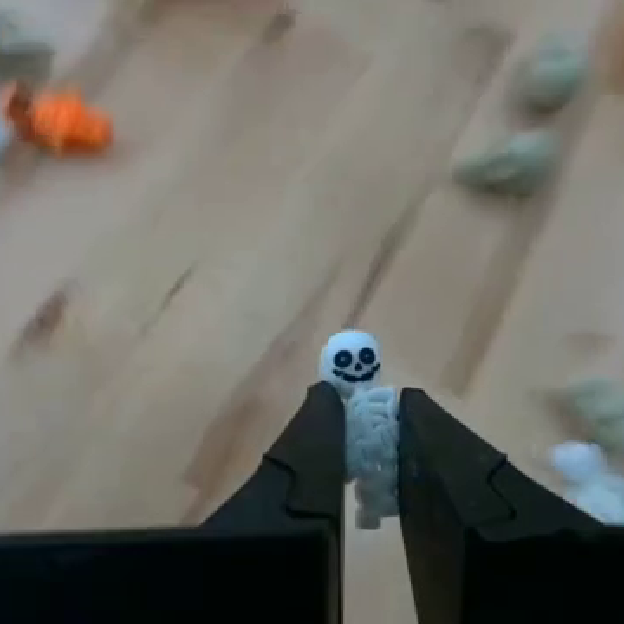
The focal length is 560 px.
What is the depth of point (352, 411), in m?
0.100
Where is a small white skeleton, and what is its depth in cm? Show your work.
Pixel: (351, 364)
Endpoints: (344, 331), (391, 516)
Apparent span = √((391 - 344)² + (516 - 331)²) = 191 px
True span ≈ 3.4 cm
Distance from the camera = focal length · true span / apparent span = 560 · 3.4 / 191 = 10.0 cm
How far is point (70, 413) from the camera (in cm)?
16.5
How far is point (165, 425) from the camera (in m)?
0.167
